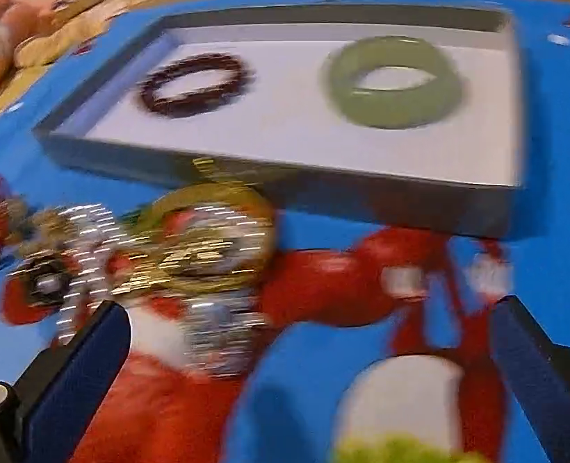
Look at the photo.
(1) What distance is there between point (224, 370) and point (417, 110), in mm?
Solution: Approx. 158 mm.
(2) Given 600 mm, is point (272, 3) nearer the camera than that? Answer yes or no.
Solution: Yes.
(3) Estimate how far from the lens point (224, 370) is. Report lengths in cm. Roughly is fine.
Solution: Approx. 16 cm.
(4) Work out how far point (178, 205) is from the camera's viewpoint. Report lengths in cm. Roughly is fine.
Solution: Approx. 21 cm.
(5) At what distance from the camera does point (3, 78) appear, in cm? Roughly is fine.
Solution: Approx. 95 cm.
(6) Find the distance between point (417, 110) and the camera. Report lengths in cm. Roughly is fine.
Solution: Approx. 21 cm.
